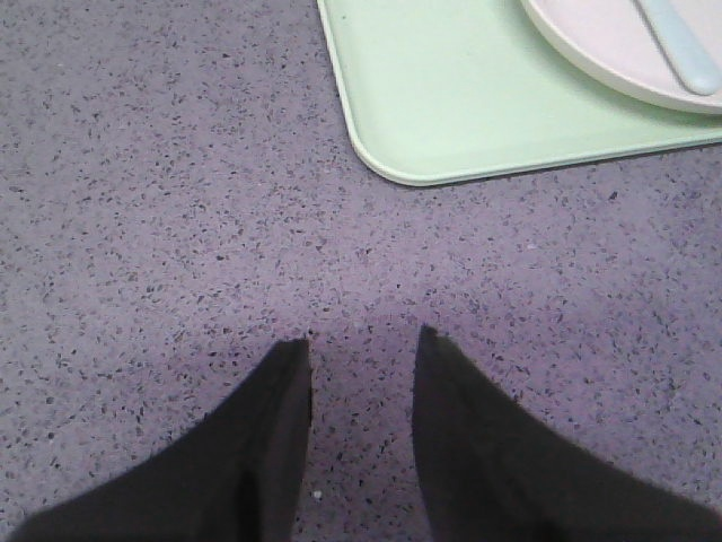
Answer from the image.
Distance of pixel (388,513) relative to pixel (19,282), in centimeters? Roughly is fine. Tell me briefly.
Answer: ~18 cm
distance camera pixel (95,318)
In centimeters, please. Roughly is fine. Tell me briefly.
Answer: Somewhere near 23 cm.
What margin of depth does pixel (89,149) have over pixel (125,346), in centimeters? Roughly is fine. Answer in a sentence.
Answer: I'd say 4 cm.
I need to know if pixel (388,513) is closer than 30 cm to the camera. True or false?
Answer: true
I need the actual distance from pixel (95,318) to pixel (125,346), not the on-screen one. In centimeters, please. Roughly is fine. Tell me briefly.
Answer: approx 2 cm
